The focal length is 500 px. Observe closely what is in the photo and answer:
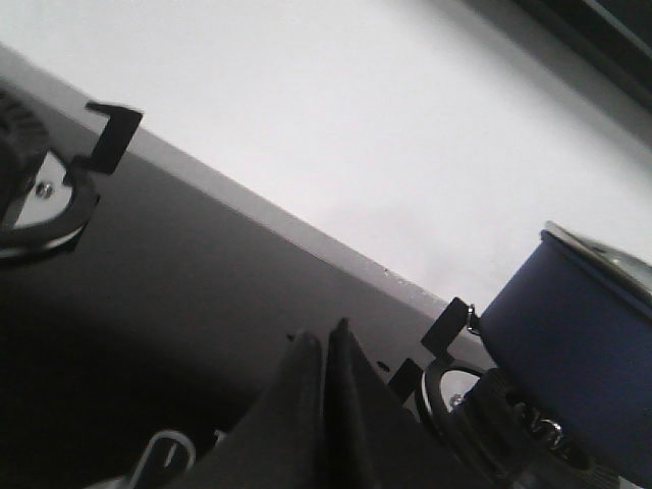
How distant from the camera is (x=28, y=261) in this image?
25.2 centimetres

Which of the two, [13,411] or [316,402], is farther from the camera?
[13,411]

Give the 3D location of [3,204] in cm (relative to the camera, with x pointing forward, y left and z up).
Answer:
(25.5, 16.4, 0.9)

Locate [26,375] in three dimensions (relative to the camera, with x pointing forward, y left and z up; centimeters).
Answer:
(19.7, 11.8, -6.0)

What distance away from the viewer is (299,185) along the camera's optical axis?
1.834 ft

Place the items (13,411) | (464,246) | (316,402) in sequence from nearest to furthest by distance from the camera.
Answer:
1. (316,402)
2. (13,411)
3. (464,246)

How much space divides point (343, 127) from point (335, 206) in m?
0.090

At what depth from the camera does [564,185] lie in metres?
0.595

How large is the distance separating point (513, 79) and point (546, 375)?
0.358m

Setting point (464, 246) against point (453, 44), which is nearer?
point (453, 44)

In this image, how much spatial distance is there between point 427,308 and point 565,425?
11.14 inches

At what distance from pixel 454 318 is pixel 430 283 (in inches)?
8.78

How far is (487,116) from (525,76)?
0.183ft

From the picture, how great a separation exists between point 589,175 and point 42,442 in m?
0.600

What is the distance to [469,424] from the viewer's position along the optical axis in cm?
34.6

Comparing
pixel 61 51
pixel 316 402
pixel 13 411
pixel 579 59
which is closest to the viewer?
pixel 316 402

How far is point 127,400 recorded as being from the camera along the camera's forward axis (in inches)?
8.45

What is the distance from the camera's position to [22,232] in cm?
25.4

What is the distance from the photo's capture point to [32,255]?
10.13 inches

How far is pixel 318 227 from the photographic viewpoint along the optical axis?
0.580 metres

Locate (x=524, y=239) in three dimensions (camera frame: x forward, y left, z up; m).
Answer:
(0.617, -0.242, -0.022)

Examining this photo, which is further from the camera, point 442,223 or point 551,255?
point 442,223

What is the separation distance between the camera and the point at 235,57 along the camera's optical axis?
1.648 feet
